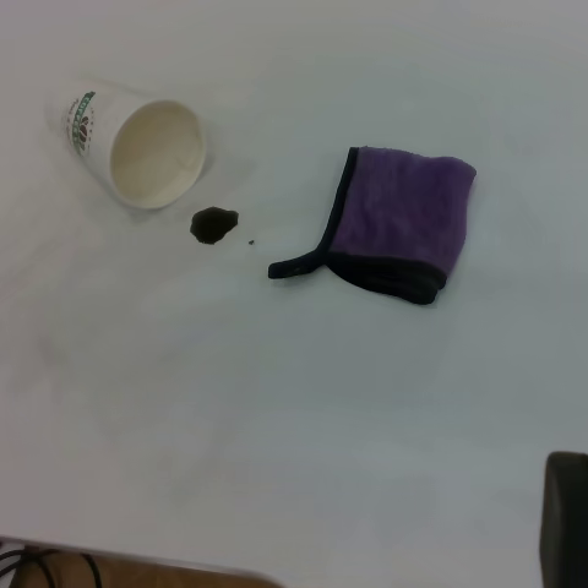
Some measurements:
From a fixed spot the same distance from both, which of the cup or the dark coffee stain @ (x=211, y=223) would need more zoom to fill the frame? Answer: The dark coffee stain.
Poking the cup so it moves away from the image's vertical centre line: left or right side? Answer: Right.
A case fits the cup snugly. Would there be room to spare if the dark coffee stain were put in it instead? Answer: Yes.
